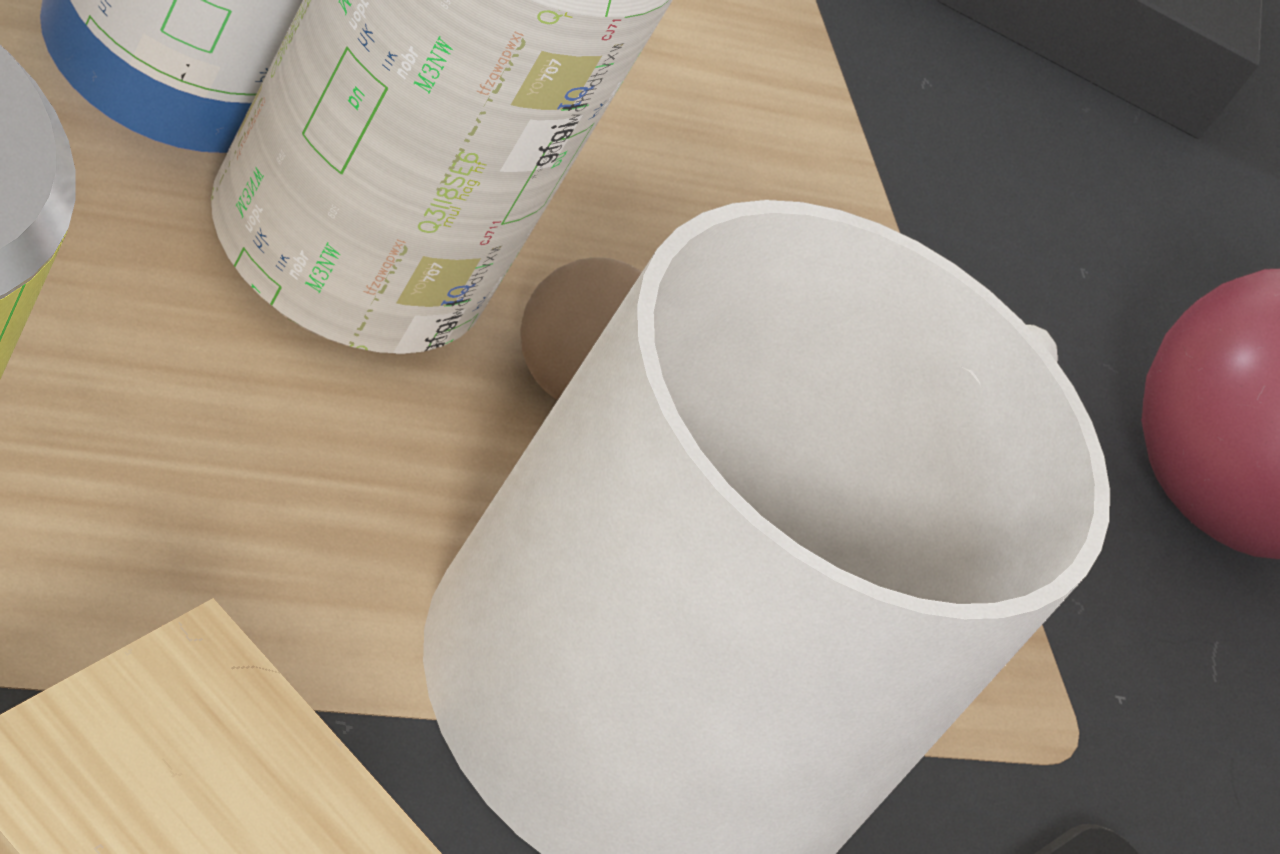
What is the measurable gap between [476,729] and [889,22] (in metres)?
0.289

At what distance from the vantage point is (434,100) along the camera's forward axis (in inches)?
20.86

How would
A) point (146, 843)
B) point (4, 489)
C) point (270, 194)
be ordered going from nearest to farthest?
point (146, 843) < point (4, 489) < point (270, 194)

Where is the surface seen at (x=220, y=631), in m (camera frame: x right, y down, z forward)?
(-0.064, 0.031, 0.449)

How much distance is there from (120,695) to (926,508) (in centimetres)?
17.8

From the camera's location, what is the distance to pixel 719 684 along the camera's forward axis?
0.483 meters

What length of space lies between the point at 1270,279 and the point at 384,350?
20.0 cm

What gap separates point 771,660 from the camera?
0.476 meters

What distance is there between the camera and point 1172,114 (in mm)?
770

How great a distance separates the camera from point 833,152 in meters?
0.698

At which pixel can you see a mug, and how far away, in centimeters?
(701,618), 47.7 centimeters

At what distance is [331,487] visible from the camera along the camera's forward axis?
556mm

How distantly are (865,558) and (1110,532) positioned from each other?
107mm

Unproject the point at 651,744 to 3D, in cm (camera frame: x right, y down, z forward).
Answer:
(0.2, 5.4, 49.6)

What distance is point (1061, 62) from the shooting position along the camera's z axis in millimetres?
766

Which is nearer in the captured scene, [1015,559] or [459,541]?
[1015,559]

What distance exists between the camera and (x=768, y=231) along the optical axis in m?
0.520

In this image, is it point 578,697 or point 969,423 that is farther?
point 969,423
